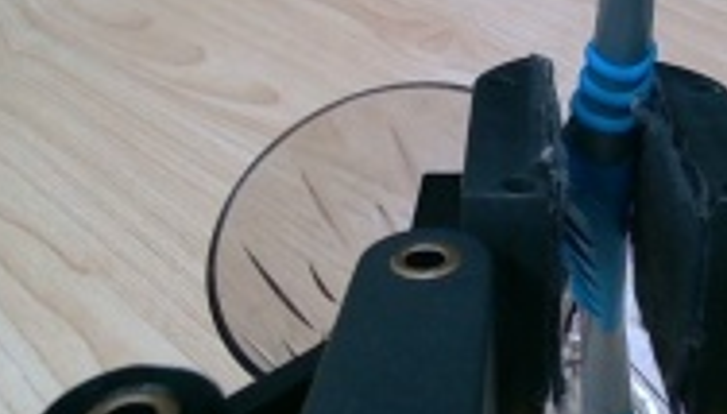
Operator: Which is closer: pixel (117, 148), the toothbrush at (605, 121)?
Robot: toothbrush at (605, 121)
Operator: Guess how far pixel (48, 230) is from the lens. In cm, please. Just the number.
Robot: 34.9
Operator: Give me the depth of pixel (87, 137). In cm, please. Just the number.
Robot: 37.3
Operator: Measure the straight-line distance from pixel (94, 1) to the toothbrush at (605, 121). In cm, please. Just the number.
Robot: 38.0
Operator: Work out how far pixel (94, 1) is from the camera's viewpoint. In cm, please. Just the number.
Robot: 42.8
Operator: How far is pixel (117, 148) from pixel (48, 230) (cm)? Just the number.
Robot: 4.0
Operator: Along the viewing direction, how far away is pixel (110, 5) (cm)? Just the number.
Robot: 42.3
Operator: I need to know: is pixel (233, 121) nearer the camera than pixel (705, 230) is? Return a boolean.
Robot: False
